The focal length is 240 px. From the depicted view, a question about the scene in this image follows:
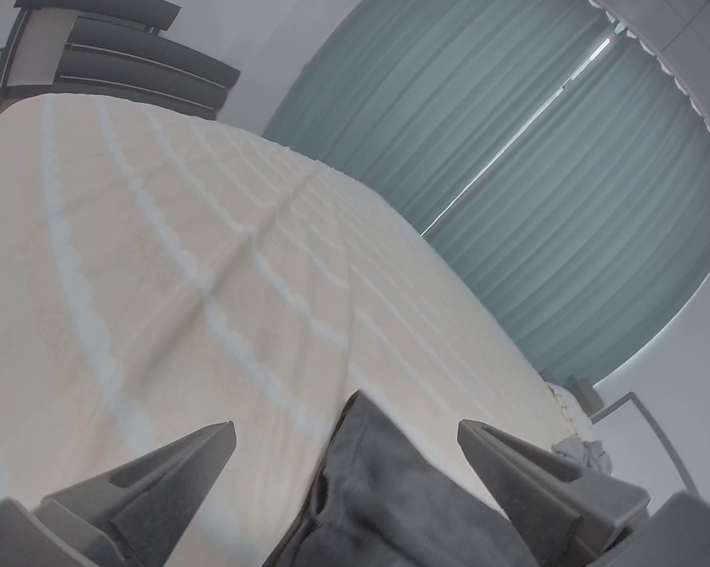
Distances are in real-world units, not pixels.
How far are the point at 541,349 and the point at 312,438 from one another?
1870 millimetres

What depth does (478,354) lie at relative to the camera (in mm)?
501

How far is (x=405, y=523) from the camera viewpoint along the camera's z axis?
0.102 meters

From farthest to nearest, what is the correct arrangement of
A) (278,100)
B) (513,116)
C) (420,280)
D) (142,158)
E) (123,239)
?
1. (278,100)
2. (513,116)
3. (420,280)
4. (142,158)
5. (123,239)

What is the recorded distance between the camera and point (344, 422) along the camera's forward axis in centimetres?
13.5

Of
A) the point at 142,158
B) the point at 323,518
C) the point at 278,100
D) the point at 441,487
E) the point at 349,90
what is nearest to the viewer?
the point at 323,518

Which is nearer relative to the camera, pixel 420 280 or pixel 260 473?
pixel 260 473

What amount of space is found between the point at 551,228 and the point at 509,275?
0.398 meters

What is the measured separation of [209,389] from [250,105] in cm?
225.6

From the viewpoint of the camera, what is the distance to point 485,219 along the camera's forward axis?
1416mm

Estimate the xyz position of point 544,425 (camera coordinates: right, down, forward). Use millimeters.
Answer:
(576, 409, 541)

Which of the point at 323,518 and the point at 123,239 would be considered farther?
the point at 123,239

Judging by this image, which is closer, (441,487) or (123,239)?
(123,239)

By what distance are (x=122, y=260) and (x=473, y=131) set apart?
1773 millimetres

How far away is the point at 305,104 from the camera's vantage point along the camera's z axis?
171.8 centimetres

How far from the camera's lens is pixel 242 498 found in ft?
0.255

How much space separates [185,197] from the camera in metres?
0.196

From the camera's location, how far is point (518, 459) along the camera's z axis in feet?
0.180

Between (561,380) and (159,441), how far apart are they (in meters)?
2.160

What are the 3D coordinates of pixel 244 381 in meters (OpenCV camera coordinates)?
(-0.064, 0.056, 0.126)

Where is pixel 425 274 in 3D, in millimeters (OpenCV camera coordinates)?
(192, -25, 656)

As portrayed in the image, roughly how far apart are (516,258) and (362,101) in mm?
1505

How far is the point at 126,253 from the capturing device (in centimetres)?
11.8
